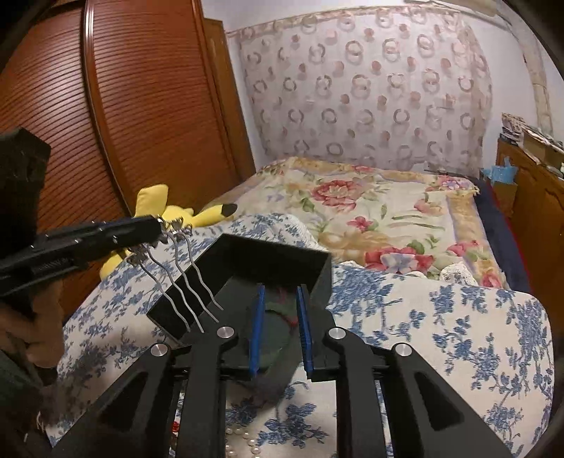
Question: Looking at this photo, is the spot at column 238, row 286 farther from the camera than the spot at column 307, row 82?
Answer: No

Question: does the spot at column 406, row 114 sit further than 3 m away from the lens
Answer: No

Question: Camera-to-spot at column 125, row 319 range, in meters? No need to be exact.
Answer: 0.2

